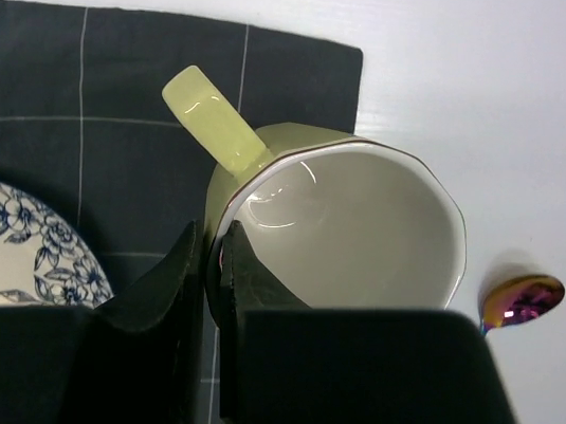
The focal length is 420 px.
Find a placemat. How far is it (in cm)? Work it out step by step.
Location: (37, 96)
Edges: (104, 264), (128, 11)
Apparent span = √((128 − 104)² + (264 − 11)²) = 254 px
True span ≈ 16.2 cm
Distance from the camera = focal length × true span / apparent span = 420 × 16.2 / 254 = 26.8 cm
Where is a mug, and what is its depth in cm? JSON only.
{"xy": [348, 218], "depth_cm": 18.9}
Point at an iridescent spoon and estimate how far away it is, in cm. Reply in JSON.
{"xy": [524, 297], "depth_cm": 27.6}
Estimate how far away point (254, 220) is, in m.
0.212
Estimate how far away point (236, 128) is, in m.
0.144
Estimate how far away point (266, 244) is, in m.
0.205
